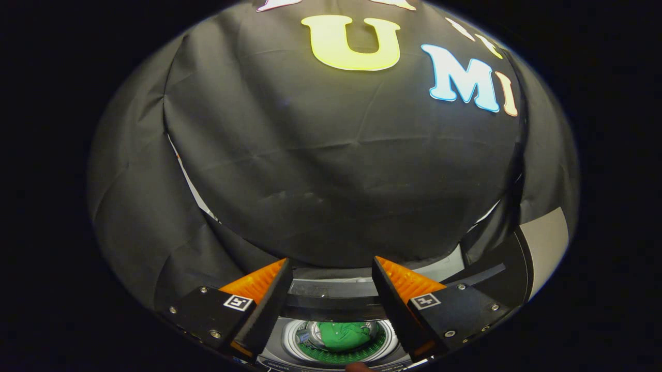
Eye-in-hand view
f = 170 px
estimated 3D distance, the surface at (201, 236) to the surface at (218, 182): 23 centimetres
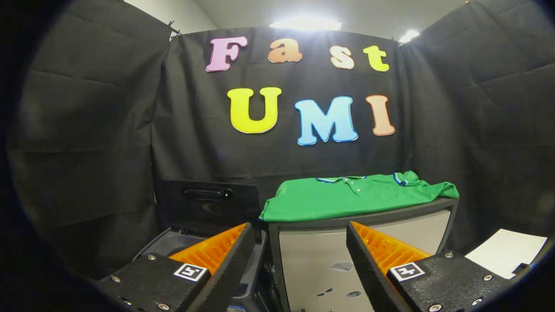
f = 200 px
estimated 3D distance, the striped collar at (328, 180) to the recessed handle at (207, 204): 39 centimetres
